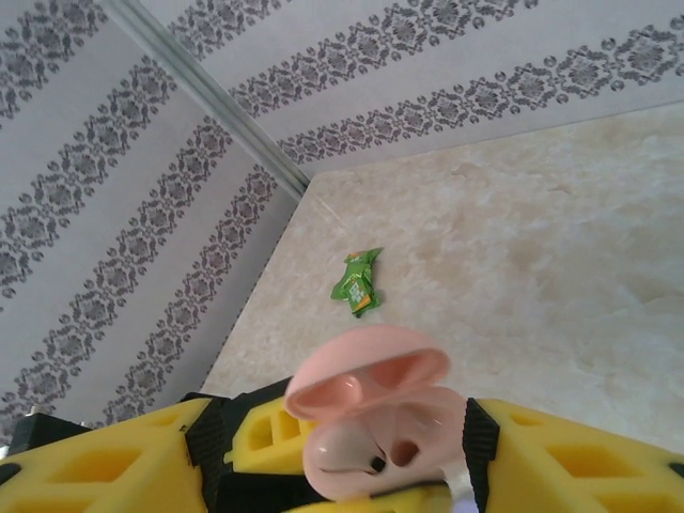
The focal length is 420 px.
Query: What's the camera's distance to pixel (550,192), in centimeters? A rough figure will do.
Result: That's 51 centimeters.
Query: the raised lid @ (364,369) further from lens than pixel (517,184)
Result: No.
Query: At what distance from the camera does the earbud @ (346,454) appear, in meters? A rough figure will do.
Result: Around 0.11 meters.
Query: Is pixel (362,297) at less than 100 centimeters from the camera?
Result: Yes.
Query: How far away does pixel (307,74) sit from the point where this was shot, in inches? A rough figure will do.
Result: Depth: 26 inches.
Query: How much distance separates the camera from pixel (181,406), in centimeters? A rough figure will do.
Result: 8 centimeters or so.
